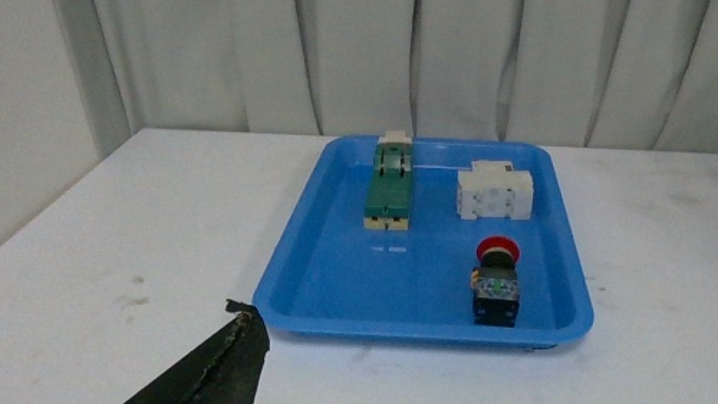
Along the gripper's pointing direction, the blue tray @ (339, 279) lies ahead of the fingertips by 33cm.
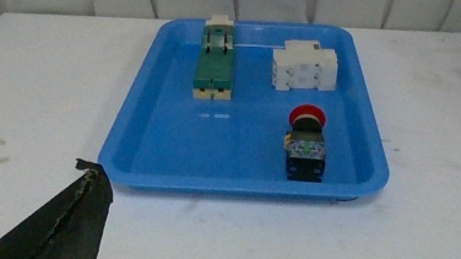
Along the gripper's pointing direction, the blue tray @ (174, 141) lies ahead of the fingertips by 33cm.
